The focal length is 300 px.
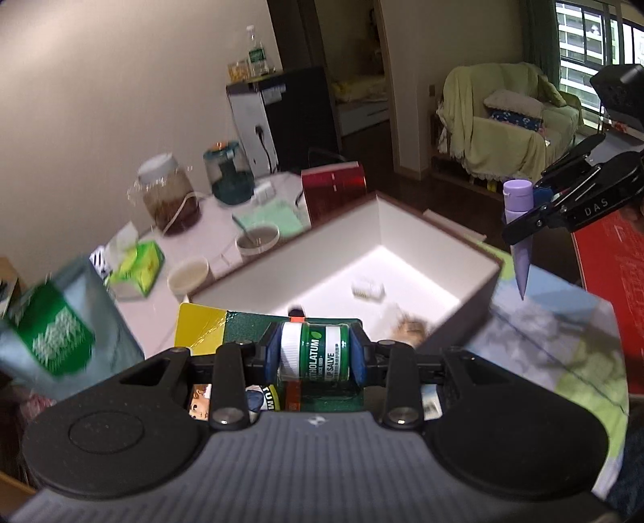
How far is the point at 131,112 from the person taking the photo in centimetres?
88.8

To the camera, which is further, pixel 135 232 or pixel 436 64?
pixel 436 64

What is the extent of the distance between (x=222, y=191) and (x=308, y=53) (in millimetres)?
2259

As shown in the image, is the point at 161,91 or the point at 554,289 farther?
the point at 161,91

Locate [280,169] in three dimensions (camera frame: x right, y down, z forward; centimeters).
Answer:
(-13.5, -32.4, 108.4)

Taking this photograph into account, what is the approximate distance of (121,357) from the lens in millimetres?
304

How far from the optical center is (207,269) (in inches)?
18.78

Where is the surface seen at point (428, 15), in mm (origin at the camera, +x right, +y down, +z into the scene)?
(780, -1682, 1478)

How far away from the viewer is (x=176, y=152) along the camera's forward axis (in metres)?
1.09

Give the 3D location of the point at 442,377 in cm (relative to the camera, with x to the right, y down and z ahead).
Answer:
(4.1, 4.0, 8.7)

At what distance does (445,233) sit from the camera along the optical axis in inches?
15.49

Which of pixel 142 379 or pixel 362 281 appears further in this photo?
pixel 362 281

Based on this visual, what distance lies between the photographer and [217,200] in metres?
0.86

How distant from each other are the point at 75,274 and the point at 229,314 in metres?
0.24

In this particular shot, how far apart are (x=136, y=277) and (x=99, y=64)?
872 mm

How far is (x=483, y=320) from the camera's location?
0.39m

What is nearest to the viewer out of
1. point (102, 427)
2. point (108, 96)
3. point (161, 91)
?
point (102, 427)

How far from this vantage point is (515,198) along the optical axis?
210mm

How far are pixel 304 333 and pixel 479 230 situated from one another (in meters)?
1.83

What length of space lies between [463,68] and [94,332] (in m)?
2.26

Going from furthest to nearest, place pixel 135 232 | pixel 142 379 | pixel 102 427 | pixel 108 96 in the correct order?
pixel 108 96
pixel 135 232
pixel 142 379
pixel 102 427

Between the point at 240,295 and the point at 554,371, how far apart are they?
1.553 ft

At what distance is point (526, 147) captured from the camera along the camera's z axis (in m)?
1.42
